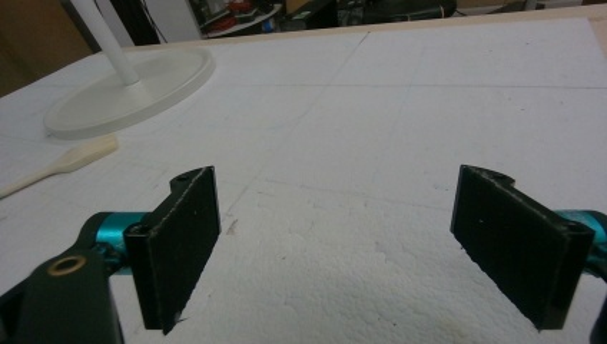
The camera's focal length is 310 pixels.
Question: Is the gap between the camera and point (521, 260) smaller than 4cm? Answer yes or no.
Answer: no

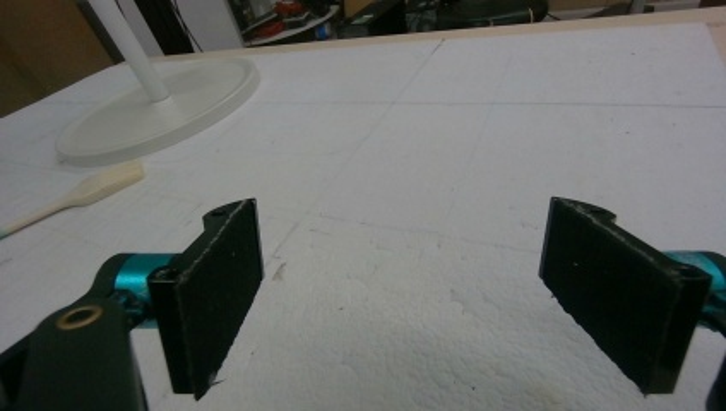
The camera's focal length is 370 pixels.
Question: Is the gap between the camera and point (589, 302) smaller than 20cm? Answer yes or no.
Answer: yes

